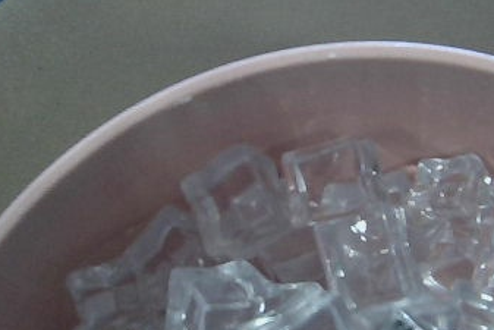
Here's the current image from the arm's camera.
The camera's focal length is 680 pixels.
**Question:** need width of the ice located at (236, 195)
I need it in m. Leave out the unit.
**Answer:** 0.025

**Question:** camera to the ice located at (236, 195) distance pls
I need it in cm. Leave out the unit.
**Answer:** 18.6

